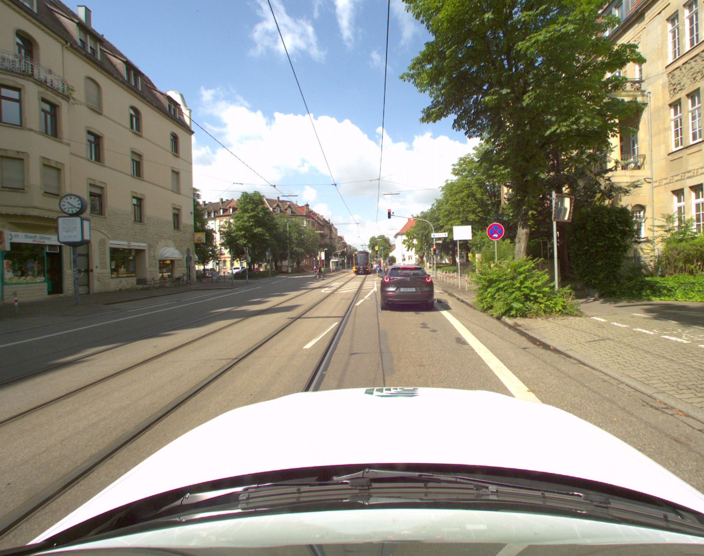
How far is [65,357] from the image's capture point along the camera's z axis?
678 cm

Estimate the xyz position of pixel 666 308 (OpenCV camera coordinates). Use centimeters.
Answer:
(844, 81, 797)

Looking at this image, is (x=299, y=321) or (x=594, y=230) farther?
(x=594, y=230)

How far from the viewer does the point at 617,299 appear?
997 cm

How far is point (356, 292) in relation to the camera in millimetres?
17741

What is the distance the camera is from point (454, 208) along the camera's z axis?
35818 millimetres

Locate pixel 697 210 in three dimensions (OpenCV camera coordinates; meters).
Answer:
(15.13, -2.90, 12.68)

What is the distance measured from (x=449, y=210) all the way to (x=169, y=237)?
2844 cm

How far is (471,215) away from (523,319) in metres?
27.9

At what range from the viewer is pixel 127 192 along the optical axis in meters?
26.2

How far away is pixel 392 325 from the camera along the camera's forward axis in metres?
8.09

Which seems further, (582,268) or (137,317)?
(137,317)

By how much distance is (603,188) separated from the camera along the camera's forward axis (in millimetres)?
14104

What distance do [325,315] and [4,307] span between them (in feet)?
53.1

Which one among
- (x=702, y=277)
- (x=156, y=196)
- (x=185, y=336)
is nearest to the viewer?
(x=185, y=336)

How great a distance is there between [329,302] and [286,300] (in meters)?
2.93

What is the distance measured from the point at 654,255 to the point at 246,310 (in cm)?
1784

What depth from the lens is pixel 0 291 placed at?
1769 centimetres

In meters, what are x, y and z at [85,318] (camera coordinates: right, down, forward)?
(-10.18, 1.52, 14.07)

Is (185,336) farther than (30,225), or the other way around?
(30,225)

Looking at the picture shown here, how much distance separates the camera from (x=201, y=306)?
15.6 metres

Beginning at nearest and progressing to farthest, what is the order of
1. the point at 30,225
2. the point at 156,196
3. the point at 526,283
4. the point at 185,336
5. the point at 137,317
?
the point at 185,336 < the point at 526,283 < the point at 137,317 < the point at 30,225 < the point at 156,196

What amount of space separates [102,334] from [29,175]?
14420 mm
